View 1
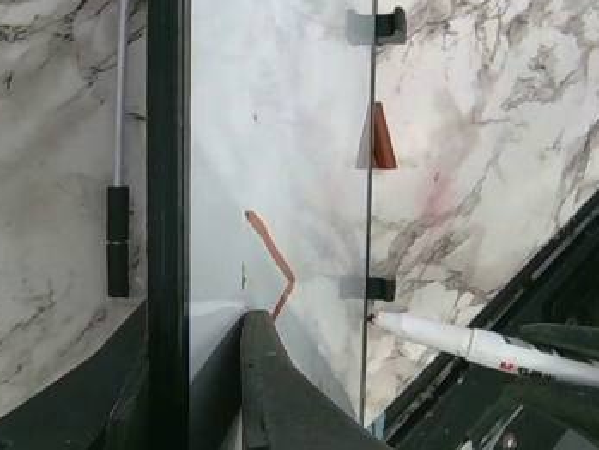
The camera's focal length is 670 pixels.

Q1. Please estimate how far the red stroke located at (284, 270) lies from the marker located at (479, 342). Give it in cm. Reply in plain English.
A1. Measured in 3D, the distance from the red stroke located at (284, 270) to the marker located at (479, 342) is 6.7cm.

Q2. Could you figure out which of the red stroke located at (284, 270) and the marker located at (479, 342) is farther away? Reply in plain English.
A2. Seen from the camera, of the red stroke located at (284, 270) and the marker located at (479, 342) the further one is the marker.

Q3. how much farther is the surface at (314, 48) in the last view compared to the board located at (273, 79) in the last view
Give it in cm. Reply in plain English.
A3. Along the optical axis, the surface at (314, 48) in the last view is offset behind the board located at (273, 79) in the last view by 5.0cm.

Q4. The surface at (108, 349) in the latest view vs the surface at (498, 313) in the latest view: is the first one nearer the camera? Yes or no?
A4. Yes.

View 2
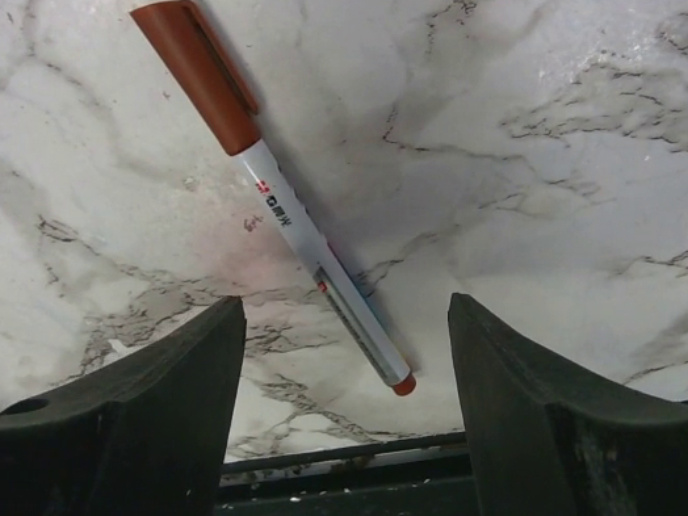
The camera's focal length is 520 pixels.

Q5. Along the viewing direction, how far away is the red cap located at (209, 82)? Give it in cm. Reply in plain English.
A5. The camera sees the red cap located at (209, 82) at a depth of 13.2cm.

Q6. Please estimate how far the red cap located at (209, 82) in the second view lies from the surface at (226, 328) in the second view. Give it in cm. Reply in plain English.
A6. Measured in 3D, the distance from the red cap located at (209, 82) in the second view to the surface at (226, 328) in the second view is 6.3cm.

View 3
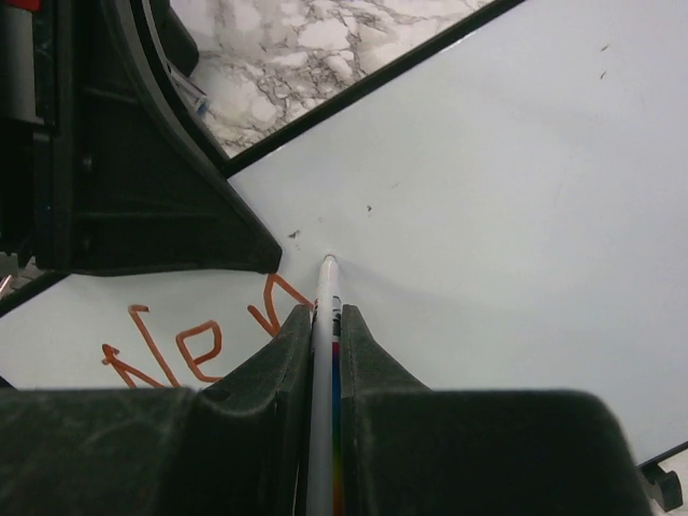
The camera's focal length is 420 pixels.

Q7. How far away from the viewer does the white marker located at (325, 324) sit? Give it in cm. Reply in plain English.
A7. The estimated depth of the white marker located at (325, 324) from the camera is 13.6cm.

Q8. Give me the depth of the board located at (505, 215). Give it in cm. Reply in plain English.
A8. Seen from the camera, the board located at (505, 215) lies at a depth of 19.3cm.

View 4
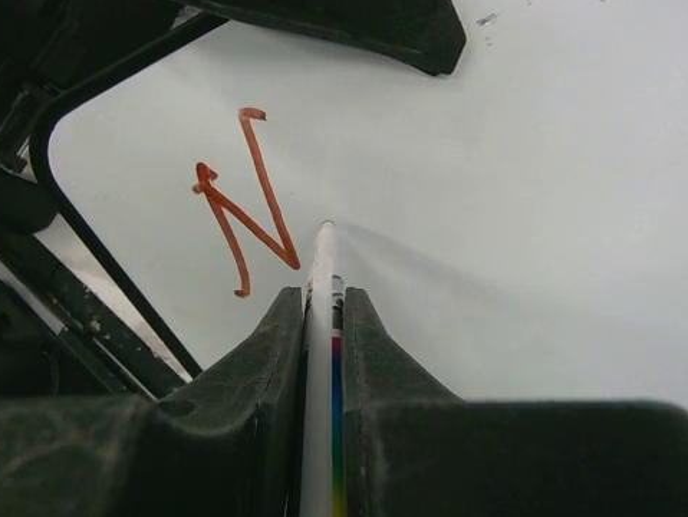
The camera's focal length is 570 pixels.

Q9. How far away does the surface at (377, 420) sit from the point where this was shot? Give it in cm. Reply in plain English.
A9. The distance from the camera to the surface at (377, 420) comes out to 4.1cm.

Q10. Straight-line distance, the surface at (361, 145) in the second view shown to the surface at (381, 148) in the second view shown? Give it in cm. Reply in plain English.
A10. Measured point to point, the surface at (361, 145) in the second view shown and the surface at (381, 148) in the second view shown are 0.6cm apart.

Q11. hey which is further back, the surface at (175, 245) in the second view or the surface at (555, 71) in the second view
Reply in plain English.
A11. For the surface at (175, 245) in the second view versus the surface at (555, 71) in the second view, the deeper object is the surface at (175, 245) in the second view.

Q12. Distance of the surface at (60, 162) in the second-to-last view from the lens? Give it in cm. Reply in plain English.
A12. The surface at (60, 162) in the second-to-last view appears at a camera distance of 12.4cm.

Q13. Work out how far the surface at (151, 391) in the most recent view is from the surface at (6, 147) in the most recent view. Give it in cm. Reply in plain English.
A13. Measured in 3D, the distance from the surface at (151, 391) in the most recent view to the surface at (6, 147) in the most recent view is 19.2cm.

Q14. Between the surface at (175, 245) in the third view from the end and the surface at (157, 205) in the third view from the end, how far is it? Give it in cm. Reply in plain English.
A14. Taking depth into account, the surface at (157, 205) in the third view from the end and the surface at (175, 245) in the third view from the end are 1.5cm apart.

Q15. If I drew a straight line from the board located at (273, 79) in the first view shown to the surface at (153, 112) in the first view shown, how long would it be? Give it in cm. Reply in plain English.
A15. The vector from the board located at (273, 79) in the first view shown to the surface at (153, 112) in the first view shown has a length of 6.2cm.

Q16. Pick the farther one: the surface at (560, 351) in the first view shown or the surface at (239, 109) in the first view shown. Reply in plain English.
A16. Of the surface at (560, 351) in the first view shown and the surface at (239, 109) in the first view shown, the more distant from the viewpoint is the surface at (560, 351) in the first view shown.

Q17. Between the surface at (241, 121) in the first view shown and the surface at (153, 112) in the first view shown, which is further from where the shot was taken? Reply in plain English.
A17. In terms of distance to the camera, between the surface at (153, 112) in the first view shown and the surface at (241, 121) in the first view shown the larger belongs to the surface at (241, 121) in the first view shown.

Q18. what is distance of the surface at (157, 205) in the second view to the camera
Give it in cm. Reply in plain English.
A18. Looking through the camera, the surface at (157, 205) in the second view is about 16.4cm away.

